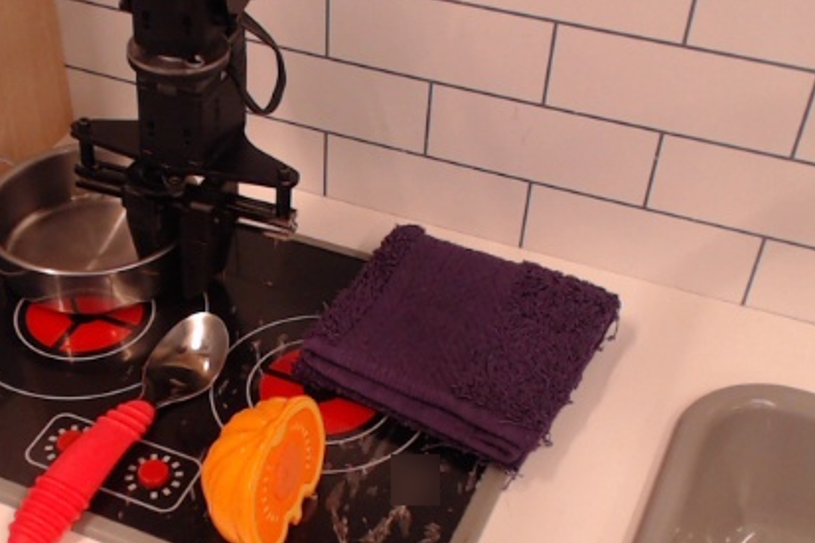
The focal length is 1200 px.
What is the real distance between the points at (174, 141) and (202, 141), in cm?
1.2
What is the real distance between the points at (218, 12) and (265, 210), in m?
0.08
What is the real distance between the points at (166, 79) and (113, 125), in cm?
5.2
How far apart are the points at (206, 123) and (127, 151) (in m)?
0.04
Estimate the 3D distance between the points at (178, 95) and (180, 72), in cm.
1.5
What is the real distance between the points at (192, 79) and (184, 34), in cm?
1.8
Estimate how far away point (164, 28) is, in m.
0.46
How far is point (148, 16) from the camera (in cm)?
45.6
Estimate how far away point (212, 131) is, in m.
0.49
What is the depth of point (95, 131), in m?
0.51
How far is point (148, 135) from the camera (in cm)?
49.1
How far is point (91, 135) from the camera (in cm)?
50.8
